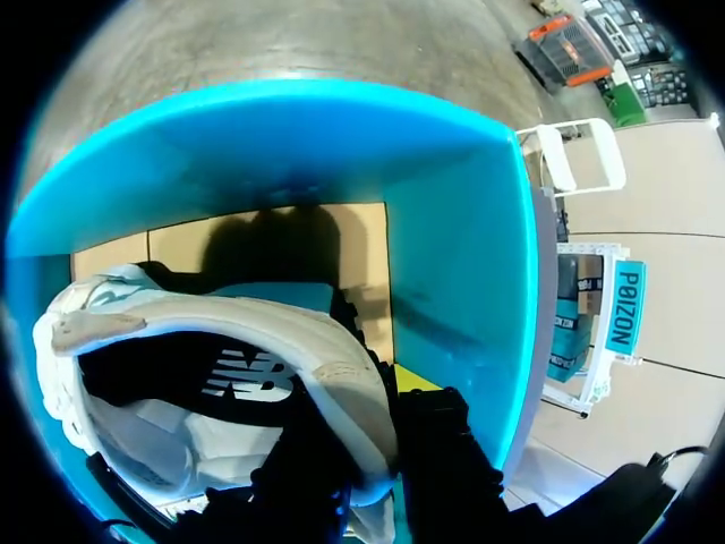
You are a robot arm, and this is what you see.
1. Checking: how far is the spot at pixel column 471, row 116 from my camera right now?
about 0.065 meters
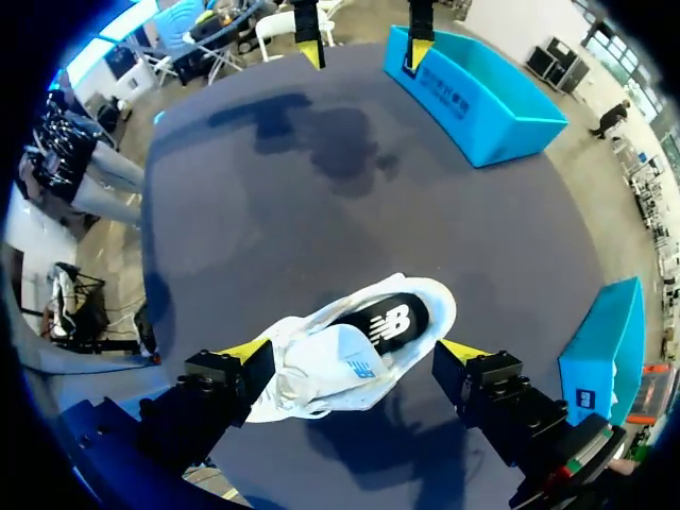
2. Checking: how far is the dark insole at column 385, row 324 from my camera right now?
about 0.227 meters
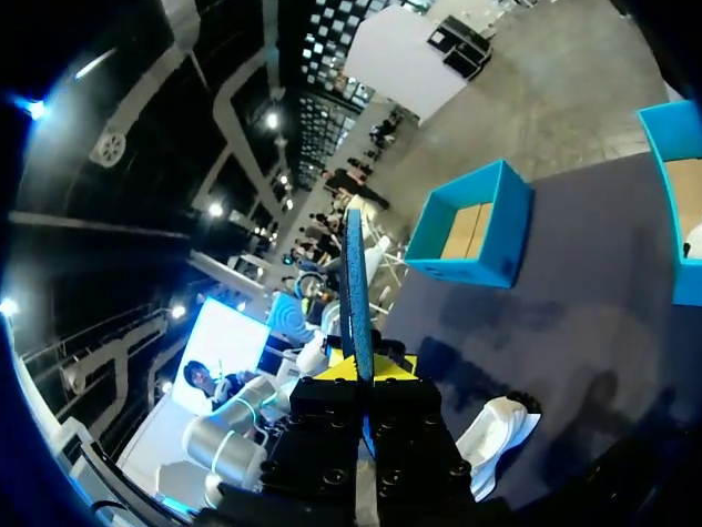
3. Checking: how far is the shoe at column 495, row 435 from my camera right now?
about 0.261 meters
